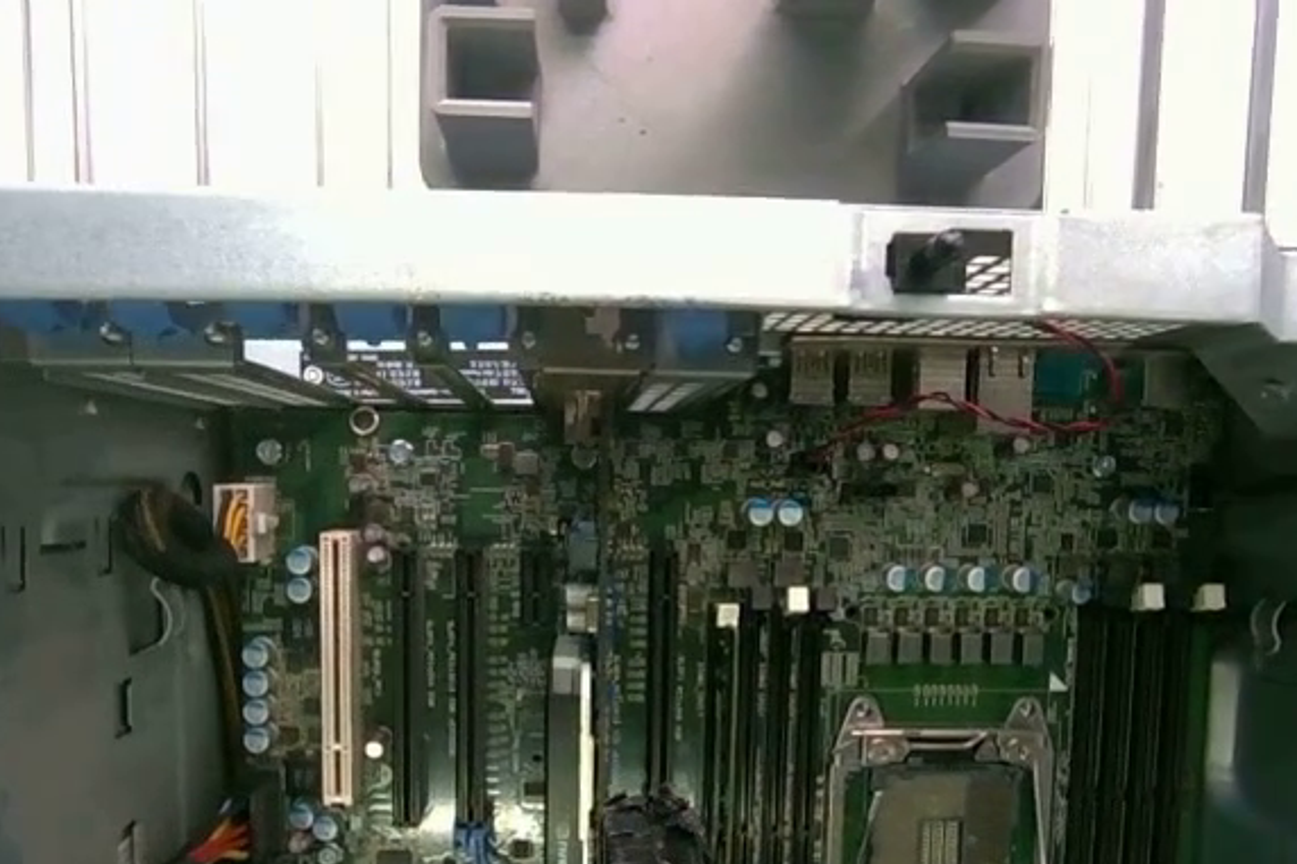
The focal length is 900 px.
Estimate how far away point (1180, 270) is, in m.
0.138
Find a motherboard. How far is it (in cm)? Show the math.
Position in the image: (787, 606)
Edge pixels: (245, 646), (1074, 651)
Size in the image = sqrt((1074 - 245)^2 + (651 - 646)^2) = 829 px
True size: about 27.1 cm
Distance from the camera = focal length * true size / size in the image = 900 * 27.1 / 829 = 29.4 cm
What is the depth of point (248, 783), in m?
0.278
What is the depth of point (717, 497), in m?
0.289
